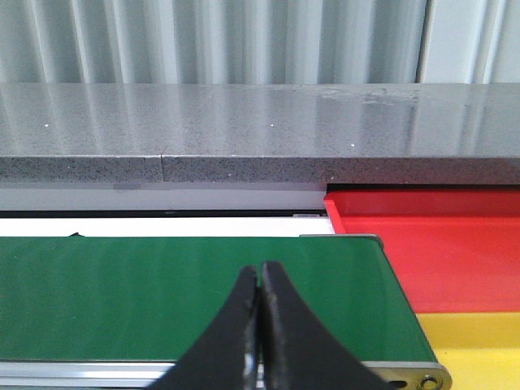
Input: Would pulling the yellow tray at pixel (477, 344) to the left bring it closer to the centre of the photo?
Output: yes
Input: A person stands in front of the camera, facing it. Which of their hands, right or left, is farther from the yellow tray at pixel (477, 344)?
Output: right
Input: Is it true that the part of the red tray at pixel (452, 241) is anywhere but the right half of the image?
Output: no
